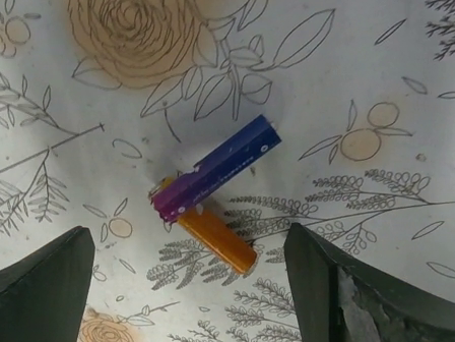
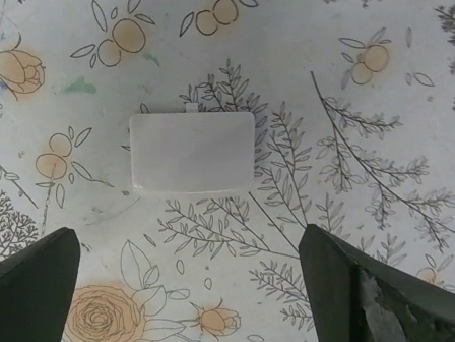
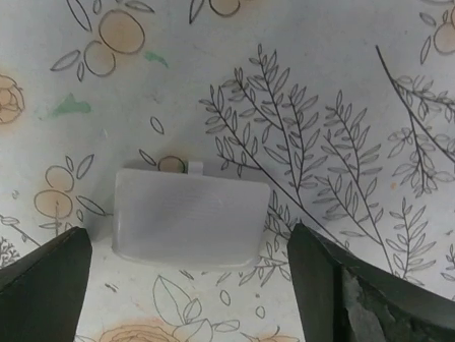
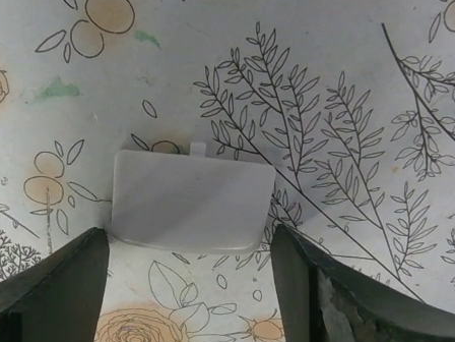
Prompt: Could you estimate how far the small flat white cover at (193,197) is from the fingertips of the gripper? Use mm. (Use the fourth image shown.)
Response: 19 mm.

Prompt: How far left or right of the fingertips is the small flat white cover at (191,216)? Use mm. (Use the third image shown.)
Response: Right by 1 mm.

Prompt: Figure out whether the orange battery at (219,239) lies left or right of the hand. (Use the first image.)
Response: Right.

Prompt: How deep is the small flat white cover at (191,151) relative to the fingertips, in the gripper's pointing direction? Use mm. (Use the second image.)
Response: 39 mm.

